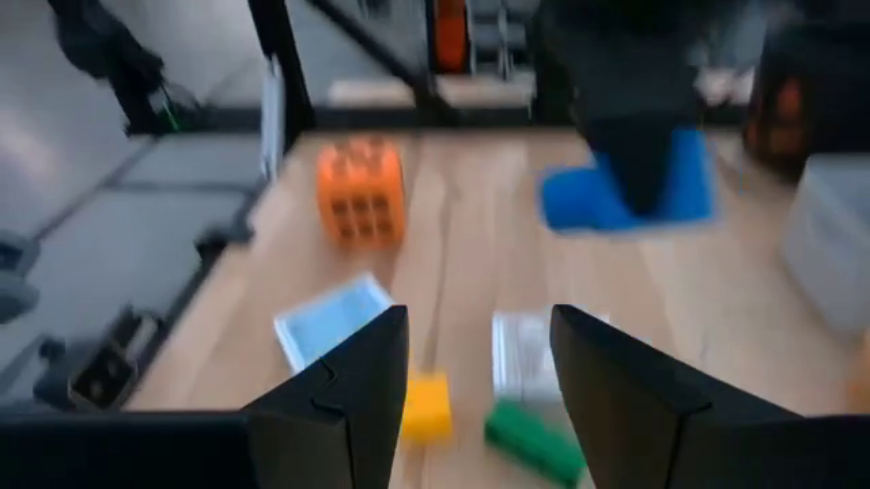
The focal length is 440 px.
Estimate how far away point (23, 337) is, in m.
1.454
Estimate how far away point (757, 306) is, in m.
0.361
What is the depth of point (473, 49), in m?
2.089
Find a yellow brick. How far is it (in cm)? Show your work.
Position in the image: (427, 425)
Opposite edges: (426, 375), (426, 442)
Size in pixels = 442 - 375 = 67 px
Actual size ≈ 4.4 cm
Distance from the camera = focal length · actual size / size in pixels = 440 · 4.4 / 67 = 28.9 cm
